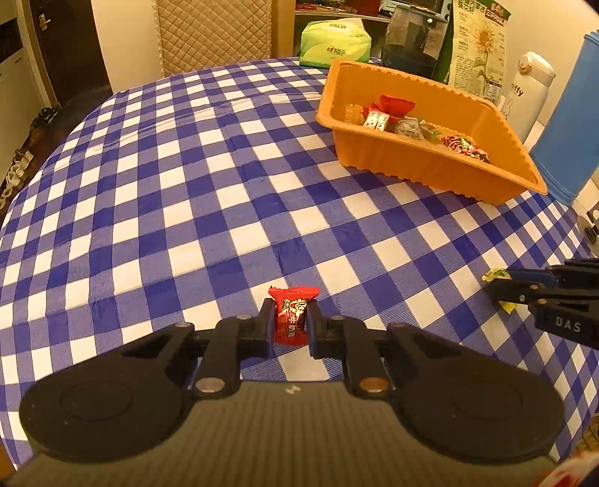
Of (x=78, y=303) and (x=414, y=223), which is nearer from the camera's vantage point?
(x=78, y=303)

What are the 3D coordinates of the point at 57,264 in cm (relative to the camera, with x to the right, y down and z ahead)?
(-23.2, 2.7, 20.2)

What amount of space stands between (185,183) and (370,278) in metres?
0.199

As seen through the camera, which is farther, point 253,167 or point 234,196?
point 253,167

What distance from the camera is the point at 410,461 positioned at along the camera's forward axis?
34 mm

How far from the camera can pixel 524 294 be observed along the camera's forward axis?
166 millimetres

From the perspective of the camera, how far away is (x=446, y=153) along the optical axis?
219 millimetres

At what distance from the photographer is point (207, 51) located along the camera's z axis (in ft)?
2.698

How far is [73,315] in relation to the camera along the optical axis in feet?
0.581

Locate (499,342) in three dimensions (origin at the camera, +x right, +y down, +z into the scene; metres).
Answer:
(0.182, 0.093, 0.183)

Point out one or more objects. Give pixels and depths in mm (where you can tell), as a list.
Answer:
- orange plastic tray (442,172): 255 mm
- sunflower-seed bag (477,49): 335 mm
- blue container (572,124)
- white thermos (531,89)
- blue checked tablecloth (187,187): 264 mm
- green tissue pack (334,41): 417 mm

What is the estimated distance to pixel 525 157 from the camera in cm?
24.4

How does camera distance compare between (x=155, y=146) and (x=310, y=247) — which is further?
(x=155, y=146)

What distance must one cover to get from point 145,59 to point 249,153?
1.107 meters

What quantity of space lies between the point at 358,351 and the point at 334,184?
0.216 m

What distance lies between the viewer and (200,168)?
0.281 m

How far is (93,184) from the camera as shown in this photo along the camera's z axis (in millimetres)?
266

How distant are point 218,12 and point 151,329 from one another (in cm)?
102.3
